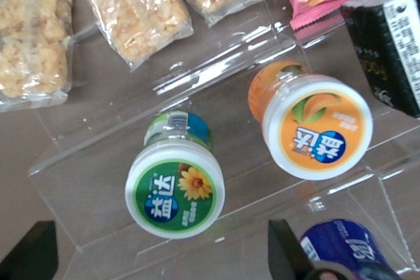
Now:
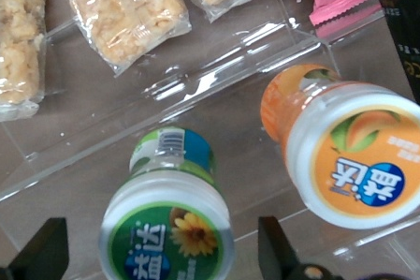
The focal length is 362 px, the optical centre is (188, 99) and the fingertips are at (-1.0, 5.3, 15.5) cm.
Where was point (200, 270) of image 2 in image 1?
[200, 210]
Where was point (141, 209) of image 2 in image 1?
[156, 164]
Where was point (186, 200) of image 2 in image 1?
[189, 158]
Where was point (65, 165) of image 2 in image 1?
[92, 142]
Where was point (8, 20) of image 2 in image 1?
[43, 24]
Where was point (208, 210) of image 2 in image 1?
[205, 165]
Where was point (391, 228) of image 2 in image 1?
[342, 182]
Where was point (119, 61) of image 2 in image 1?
[134, 58]
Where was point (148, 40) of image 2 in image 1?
[158, 41]
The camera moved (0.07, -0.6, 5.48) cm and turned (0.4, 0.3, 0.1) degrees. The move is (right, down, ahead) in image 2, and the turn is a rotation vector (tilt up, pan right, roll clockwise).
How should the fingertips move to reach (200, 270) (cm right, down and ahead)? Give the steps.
Match in image 1: (200, 210)
Lens distortion: small
Without the rotation = (200, 210) rotated by (-0.4, -0.3, -0.1) degrees = (198, 213)
Shift in y = 213 − 270 = -57 px
Pixels from centre = 213 − 99 = 114 px
Depth = (focal length × move down − pixels from centre × move ahead) / shift = (362 × (-0.6) − 114 × 5.48) / (-57) = (-217.2 − 624.72) / (-57) = -841.92 / (-57) = 14.8 cm
Right of the camera = (x − centre x) × depth / focal length = (200 − 188) × 14.8 / 362 = 0.5 cm
Down from the camera = (y − centre y) × depth / focal length = (270 − 99) × 14.8 / 362 = 7.0 cm
From the fingertips = (right, down, depth) − fingertips = (0.5, 7.0, 14.8) − (-1.0, 5.3, 15.5) = (1.5, 1.7, -0.7) cm
Between the fingers? maybe
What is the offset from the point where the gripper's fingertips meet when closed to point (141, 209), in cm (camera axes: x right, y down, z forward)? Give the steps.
Match in image 1: (156, 164)
Lens distortion: small
Without the rotation = (156, 164) rotated by (-0.4, -0.3, -0.1) degrees = (154, 167)
Shift in y = 167 − 209 = -42 px
Pixels from centre = 167 − 99 = 68 px
Depth = (focal length × move down − pixels from centre × move ahead) / shift = (362 × (-0.6) − 68 × 5.48) / (-42) = (-217.2 − 372.64) / (-42) = -589.84 / (-42) = 14.0 cm
Right of the camera = (x − centre x) × depth / focal length = (141 − 188) × 14.0 / 362 = -1.8 cm
Down from the camera = (y − centre y) × depth / focal length = (209 − 99) × 14.0 / 362 = 4.3 cm
From the fingertips = (right, down, depth) − fingertips = (-1.8, 4.3, 14.0) − (-1.0, 5.3, 15.5) = (-0.8, -1.0, -1.5) cm
Between the fingers? maybe
